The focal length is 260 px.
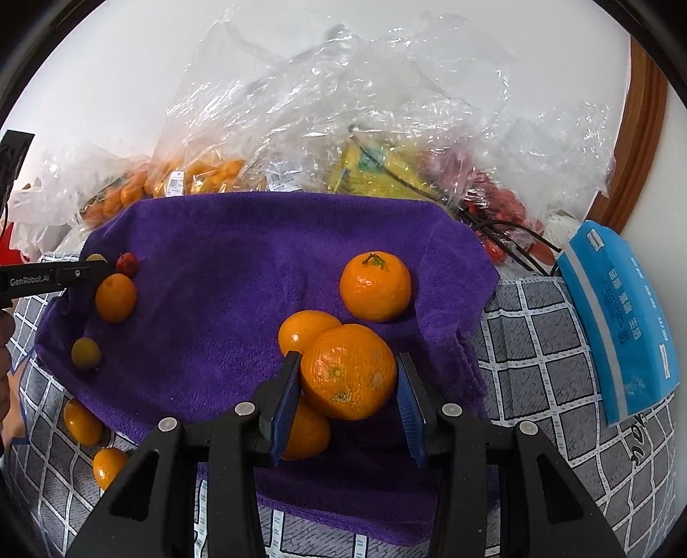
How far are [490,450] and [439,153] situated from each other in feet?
0.675

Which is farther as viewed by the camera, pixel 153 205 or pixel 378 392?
pixel 153 205

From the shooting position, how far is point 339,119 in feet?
0.725

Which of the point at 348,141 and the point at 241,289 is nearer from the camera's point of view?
the point at 241,289

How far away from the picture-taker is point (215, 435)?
61 millimetres

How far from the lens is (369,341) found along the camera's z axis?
0.108 m

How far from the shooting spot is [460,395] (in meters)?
0.095

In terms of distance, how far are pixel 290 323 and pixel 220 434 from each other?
0.079 metres

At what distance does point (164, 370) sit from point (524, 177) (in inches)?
14.79

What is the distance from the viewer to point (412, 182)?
21.9 centimetres

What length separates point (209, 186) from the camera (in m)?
0.248

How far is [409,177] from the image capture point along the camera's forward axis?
21.8 cm

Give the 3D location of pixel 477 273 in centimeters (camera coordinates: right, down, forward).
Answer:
(8.8, -1.3, 16.5)

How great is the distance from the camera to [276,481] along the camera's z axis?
0.085 m

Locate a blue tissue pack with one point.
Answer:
(623, 318)

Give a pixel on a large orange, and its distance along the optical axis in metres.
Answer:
(348,371), 0.098 metres

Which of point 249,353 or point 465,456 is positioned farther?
point 249,353

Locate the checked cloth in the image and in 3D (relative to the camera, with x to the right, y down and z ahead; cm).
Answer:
(541, 356), at (13.5, 4.5, 14.5)

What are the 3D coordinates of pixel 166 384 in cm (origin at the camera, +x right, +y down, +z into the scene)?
(-11.7, 5.9, 13.4)

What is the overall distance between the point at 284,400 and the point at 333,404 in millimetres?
22
